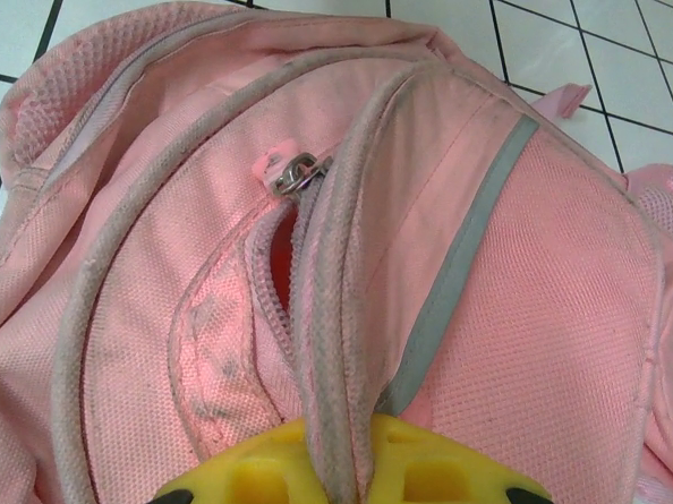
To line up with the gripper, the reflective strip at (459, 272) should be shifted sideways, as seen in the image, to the left.
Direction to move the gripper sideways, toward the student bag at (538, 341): right.
